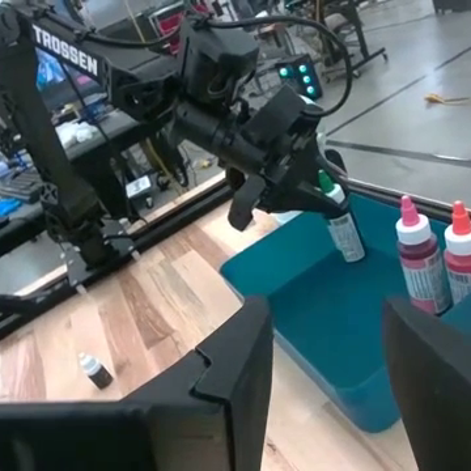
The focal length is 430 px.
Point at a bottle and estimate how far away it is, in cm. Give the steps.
Position in the image: (423, 267)
Opposite edges: (401, 259), (438, 251)
Apparent span = √((438 − 401)² + (259 − 251)²) = 38 px
Physical span ≈ 3.2 cm
Depth = focal length × physical span / apparent span = 430 × 3.2 / 38 = 36.2 cm
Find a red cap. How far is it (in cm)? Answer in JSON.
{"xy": [461, 221], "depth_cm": 32.8}
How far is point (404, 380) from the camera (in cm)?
8.9
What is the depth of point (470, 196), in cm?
227.9
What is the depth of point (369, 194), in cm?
62.9
